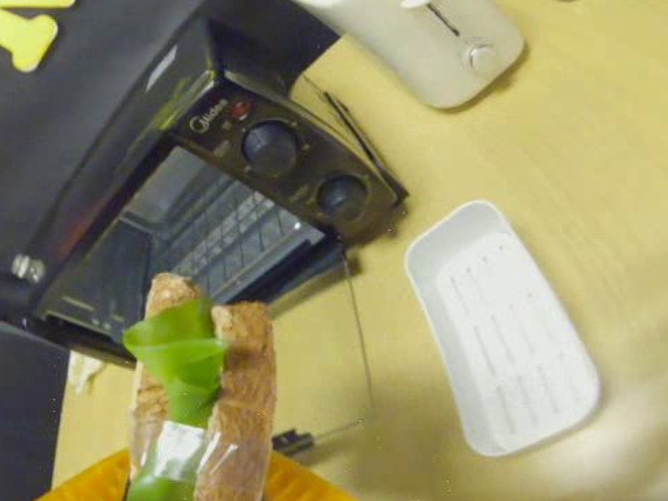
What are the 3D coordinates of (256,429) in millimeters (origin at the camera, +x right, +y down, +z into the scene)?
(-16, 49, 97)

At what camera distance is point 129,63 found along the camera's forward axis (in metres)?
0.596

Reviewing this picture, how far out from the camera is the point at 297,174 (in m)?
0.305

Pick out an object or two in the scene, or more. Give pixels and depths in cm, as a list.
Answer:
- sandwich [202,430]: 9.2 cm
- white tray [503,348]: 26.2 cm

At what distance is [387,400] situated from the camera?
0.965ft

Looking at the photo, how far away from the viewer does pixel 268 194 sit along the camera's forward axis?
31.2 cm

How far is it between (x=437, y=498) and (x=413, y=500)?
0.018 meters

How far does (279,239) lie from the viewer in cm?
38.5

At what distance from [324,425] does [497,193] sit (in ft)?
0.780

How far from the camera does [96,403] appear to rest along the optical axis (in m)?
0.623

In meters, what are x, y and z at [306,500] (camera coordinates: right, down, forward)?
(-0.001, 0.073, 0.099)

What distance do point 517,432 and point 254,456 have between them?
198 millimetres

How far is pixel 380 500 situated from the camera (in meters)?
0.249

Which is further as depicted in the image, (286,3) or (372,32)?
(286,3)

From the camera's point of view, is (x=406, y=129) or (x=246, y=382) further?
(x=406, y=129)

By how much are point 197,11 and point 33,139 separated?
15.46 inches

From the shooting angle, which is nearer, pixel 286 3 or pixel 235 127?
pixel 235 127

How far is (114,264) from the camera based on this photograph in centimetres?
49.5
